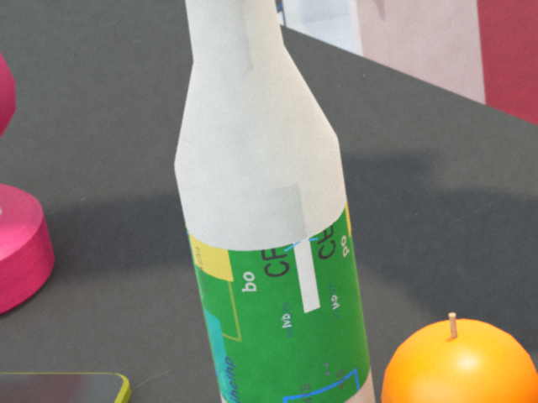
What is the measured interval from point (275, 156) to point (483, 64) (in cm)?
249.9

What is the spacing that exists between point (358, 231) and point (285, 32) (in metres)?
0.282

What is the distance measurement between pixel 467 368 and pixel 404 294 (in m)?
0.149

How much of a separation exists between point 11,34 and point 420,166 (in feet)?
1.299

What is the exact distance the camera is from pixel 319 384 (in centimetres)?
55.0

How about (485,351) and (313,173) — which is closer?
(313,173)

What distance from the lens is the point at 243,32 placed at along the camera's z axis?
0.496m

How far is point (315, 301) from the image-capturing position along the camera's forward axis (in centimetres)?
53.4

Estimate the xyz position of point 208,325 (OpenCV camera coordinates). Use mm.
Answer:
(-23, 47, 557)

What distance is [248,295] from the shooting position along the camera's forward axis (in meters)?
0.530

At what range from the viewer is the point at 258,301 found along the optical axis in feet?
1.741

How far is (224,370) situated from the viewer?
0.560m

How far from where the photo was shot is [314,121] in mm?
518

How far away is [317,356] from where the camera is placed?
1.786 ft

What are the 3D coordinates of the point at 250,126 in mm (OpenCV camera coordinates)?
(-6, -26, 505)

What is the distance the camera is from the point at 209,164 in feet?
1.680

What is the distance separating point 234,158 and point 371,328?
189mm

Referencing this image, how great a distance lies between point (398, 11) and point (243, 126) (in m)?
1.677

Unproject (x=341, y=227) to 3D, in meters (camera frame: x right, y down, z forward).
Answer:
(0.026, 0.009, 0.535)

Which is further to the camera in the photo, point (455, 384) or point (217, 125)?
point (455, 384)
